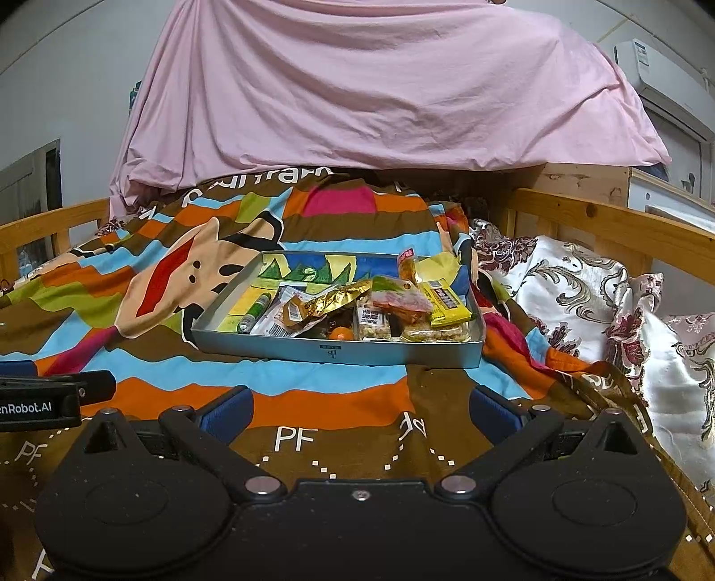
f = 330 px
Taking depth into account, the point at 160,429 and the snacks at pixel 362,309 are 33 centimeters apart.
The depth of the pink draped sheet at pixel 384,90 is 65 centimeters.
The wooden-railed bed at pixel 617,223 lies at roughly 37 centimeters from the camera.
The depth of the tray at pixel 339,351 is 36 centimeters.
The distance between the lens and the snacks at pixel 362,309 is 40 centimeters.
